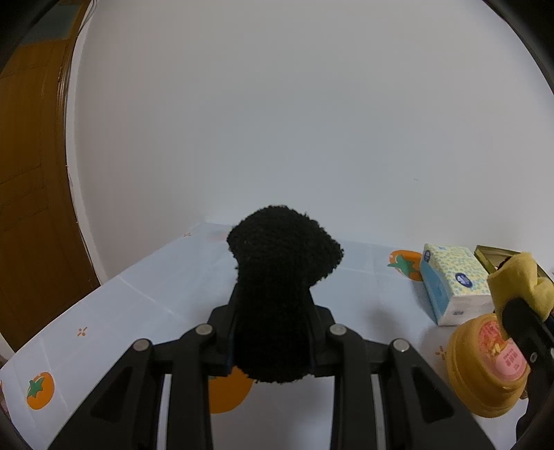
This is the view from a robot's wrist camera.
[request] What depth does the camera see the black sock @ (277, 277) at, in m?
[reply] Approximately 0.078 m.
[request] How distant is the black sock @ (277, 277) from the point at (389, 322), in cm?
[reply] Approximately 18.1 cm.
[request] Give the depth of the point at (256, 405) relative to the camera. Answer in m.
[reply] Approximately 0.117 m.
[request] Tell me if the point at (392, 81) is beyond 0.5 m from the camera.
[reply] Nope.
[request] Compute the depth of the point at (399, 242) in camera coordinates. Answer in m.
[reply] Approximately 0.336 m.
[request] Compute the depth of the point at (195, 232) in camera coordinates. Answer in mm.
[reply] Approximately 423 mm.
